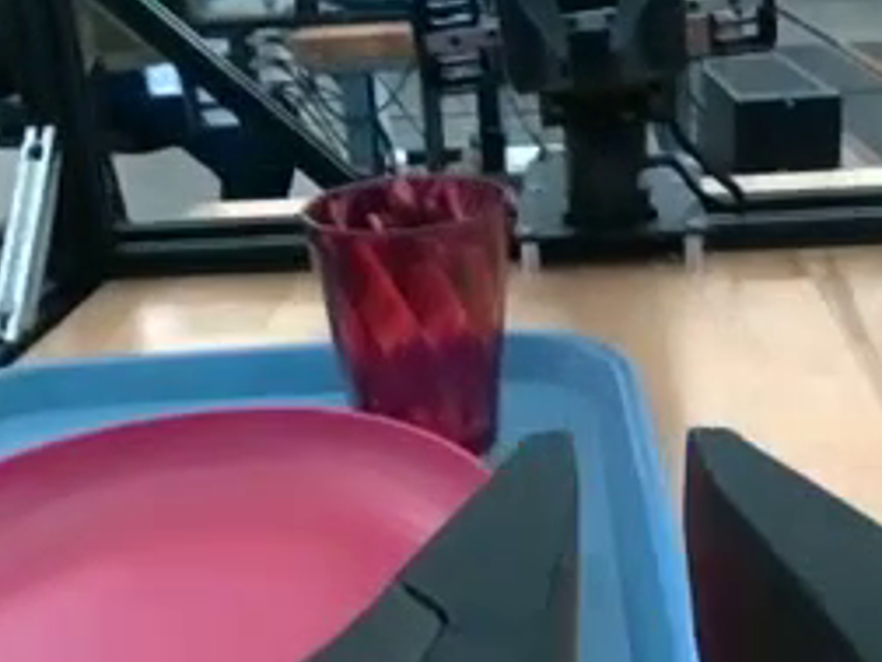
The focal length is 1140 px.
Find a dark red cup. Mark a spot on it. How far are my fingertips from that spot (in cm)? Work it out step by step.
Where the fingertips would meet: at (657, 484), depth ≈ 10.9 cm
Dark red cup: at (400, 292), depth ≈ 45.8 cm
Forward = object depth − fingertip depth = 45.8 − 10.9 = 34.9 cm
Right of the fingertips ≈ -6.9 cm
Down from the fingertips ≈ -1.8 cm
Total distance = √(forward² + right² + down²) = √(34.9² + (-6.9)² + (-1.8)²) = 35.6 cm
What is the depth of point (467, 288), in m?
0.47
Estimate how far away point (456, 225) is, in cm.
45.5
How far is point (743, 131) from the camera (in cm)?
245.4
